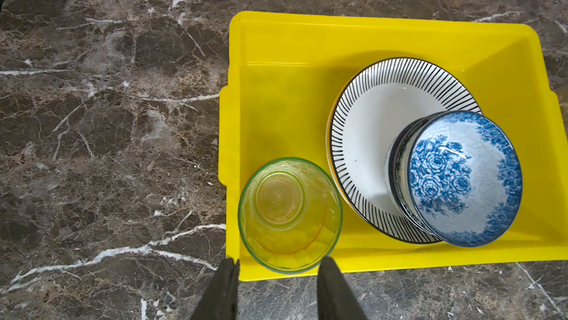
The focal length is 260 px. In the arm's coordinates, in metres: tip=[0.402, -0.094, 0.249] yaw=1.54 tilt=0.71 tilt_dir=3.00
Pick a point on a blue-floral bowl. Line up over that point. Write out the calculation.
Blue-floral bowl: pixel (454, 173)
Where the gripper would land: (256, 226)
Error right in the image ~ 0.215 m
Error up in the image ~ 0.050 m
Image right, in the arm's axes = (cos(yaw), sin(yaw)) = (cos(1.54), sin(1.54)) = (0.031, 1.000)
Image up, in the arm's axes = (-sin(yaw), cos(yaw)) = (-1.000, 0.031)
Move = error right * image right + error up * image up = 0.215 * (0.031, 1.000) + 0.050 * (-1.000, 0.031) = (-0.043, 0.217) m
New position = tip + move = (0.402, -0.094) + (-0.043, 0.217) = (0.359, 0.123) m
Length of the move = sqrt((-0.043)**2 + 0.217**2) = 0.221 m
Lined up before the move (within 0.02 m)? 0.221 >= 0.02, so no
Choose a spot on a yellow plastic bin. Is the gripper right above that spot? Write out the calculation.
Yellow plastic bin: pixel (296, 56)
Where the gripper would land: (256, 226)
Error right in the image ~ 0.050 m
Error up in the image ~ 0.194 m
Image right, in the arm's axes = (cos(yaw), sin(yaw)) = (cos(1.54), sin(1.54)) = (0.031, 1.000)
Image up, in the arm's axes = (-sin(yaw), cos(yaw)) = (-1.000, 0.031)
Move = error right * image right + error up * image up = 0.050 * (0.031, 1.000) + 0.194 * (-1.000, 0.031) = (-0.192, 0.056) m
New position = tip + move = (0.402, -0.094) + (-0.192, 0.056) = (0.210, -0.038) m
Length of the move = sqrt((-0.192)**2 + 0.056**2) = 0.200 m
Lined up (within 0.02 m)? 0.200 >= 0.02, so no
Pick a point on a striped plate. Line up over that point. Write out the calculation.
Striped plate: pixel (400, 90)
Where the gripper would land: (256, 226)
Error right in the image ~ 0.183 m
Error up in the image ~ 0.151 m
Image right, in the arm's axes = (cos(yaw), sin(yaw)) = (cos(1.54), sin(1.54)) = (0.031, 1.000)
Image up, in the arm's axes = (-sin(yaw), cos(yaw)) = (-1.000, 0.031)
Move = error right * image right + error up * image up = 0.183 * (0.031, 1.000) + 0.151 * (-1.000, 0.031) = (-0.145, 0.188) m
New position = tip + move = (0.402, -0.094) + (-0.145, 0.188) = (0.257, 0.094) m
Length of the move = sqrt((-0.145)**2 + 0.188**2) = 0.237 m
Lined up before the move (within 0.02 m)? 0.237 >= 0.02, so no
